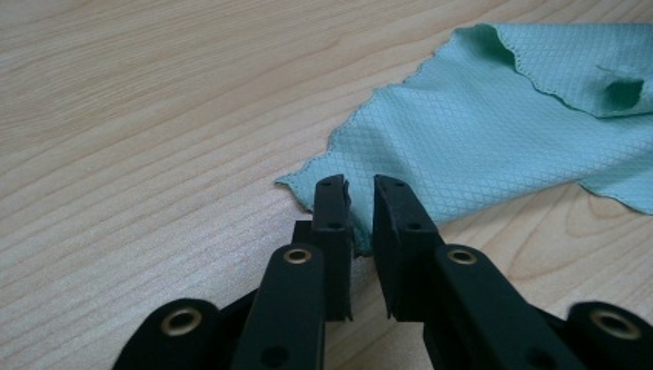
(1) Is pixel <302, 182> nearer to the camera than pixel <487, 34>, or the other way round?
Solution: Pixel <302, 182>
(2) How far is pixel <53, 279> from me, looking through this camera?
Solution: 3.9in
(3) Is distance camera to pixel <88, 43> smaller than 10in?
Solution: Yep
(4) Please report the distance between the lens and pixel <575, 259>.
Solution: 4.4in
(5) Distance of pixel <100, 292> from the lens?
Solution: 3.9in
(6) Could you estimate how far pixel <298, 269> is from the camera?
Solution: 2.5in
